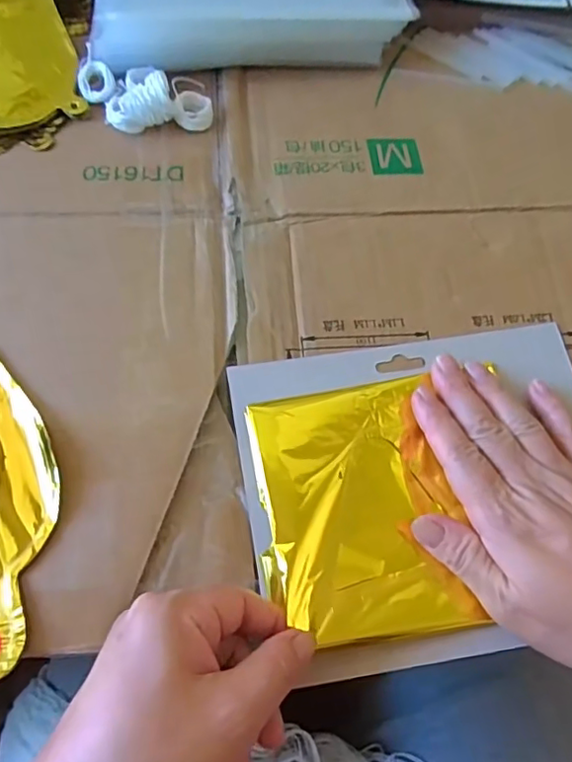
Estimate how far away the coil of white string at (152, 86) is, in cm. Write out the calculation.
Edges: (77, 81), (213, 122)
Real span ≈ 9.5 cm
Span in pixels = √((213 - 77)² + (122 - 81)²) = 142 px
Focal length ≈ 580 px
Distance from the camera = focal length · real span / span in pixels = 580 · 9.5 / 142 = 38.8 cm
